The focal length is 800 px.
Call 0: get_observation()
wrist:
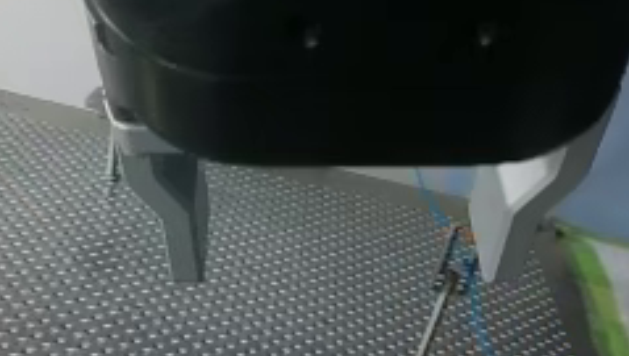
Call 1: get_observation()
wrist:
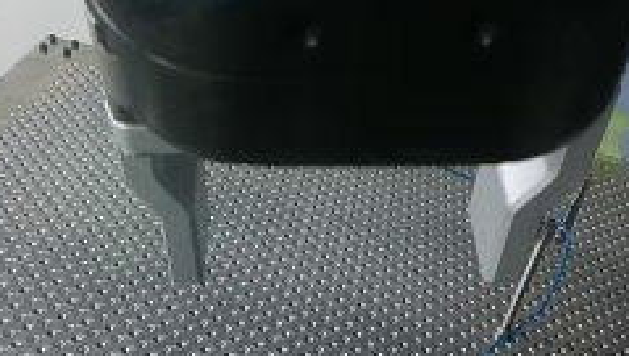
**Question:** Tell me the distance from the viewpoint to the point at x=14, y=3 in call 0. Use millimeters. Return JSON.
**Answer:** {"value_mm": 1457}

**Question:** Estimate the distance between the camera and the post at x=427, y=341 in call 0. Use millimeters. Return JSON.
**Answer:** {"value_mm": 695}

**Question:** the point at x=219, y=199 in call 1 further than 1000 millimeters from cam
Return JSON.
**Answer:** {"value": false}

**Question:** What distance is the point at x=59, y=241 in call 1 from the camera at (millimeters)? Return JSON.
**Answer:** {"value_mm": 714}

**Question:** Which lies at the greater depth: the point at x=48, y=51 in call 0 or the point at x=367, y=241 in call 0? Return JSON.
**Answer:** {"value": "point at x=48, y=51 in call 0"}

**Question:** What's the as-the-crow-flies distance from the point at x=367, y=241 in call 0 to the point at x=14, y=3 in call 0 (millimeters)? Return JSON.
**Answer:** {"value_mm": 895}

